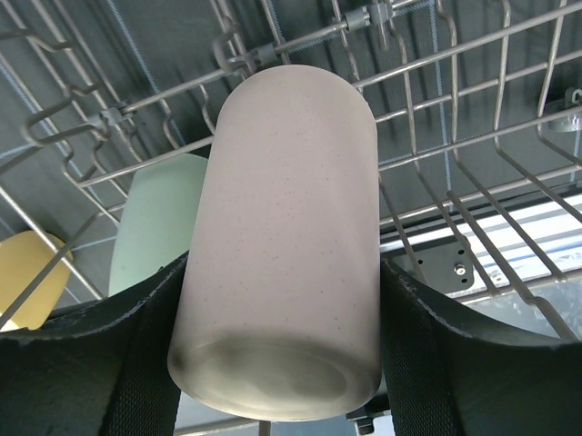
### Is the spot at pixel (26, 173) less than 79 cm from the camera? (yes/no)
yes

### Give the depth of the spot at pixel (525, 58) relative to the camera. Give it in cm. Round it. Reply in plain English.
About 26 cm from the camera.

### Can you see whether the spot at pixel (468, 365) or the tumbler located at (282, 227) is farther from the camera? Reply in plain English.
the tumbler located at (282, 227)

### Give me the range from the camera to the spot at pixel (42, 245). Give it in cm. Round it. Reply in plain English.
The depth is 34 cm.

